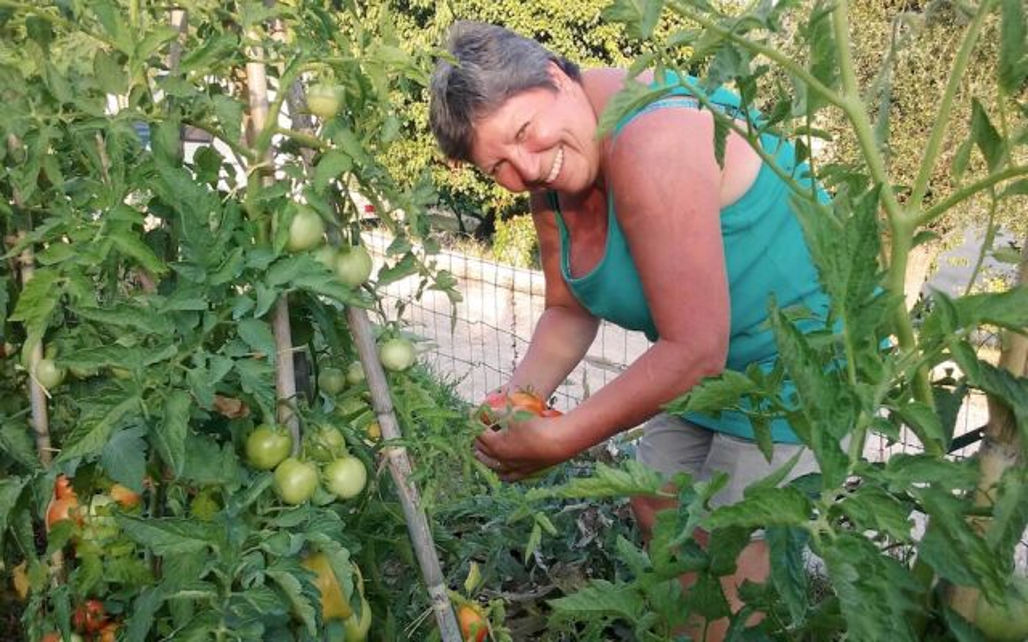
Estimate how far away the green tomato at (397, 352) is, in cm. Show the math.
Edges: (378, 355), (416, 355)
Real size ≈ 5.2 cm
Size in the image = 416 − 378 = 38 px
Focal length ≈ 1080 px
Distance from the camera = focal length × real size ÷ size in the image = 1080 × 5.2 ÷ 38 = 147.8 cm
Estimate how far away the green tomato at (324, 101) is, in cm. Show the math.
Edges: (305, 101), (343, 101)
Real size ≈ 4.6 cm
Size in the image = 343 − 305 = 38 px
Distance from the camera = focal length × real size ÷ size in the image = 1080 × 4.6 ÷ 38 = 130.7 cm
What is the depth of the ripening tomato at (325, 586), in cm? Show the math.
Edges: (315, 552), (339, 620)
Real size ≈ 9.7 cm
Size in the image = √((339 − 315)² + (620 − 552)²) = 72 px
Distance from the camera = focal length × real size ÷ size in the image = 1080 × 9.7 ÷ 72 = 145.5 cm
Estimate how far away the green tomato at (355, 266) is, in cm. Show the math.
Edges: (354, 245), (354, 287)
Real size ≈ 5.4 cm
Size in the image = 287 − 245 = 42 px
Distance from the camera = focal length × real size ÷ size in the image = 1080 × 5.4 ÷ 42 = 138.9 cm
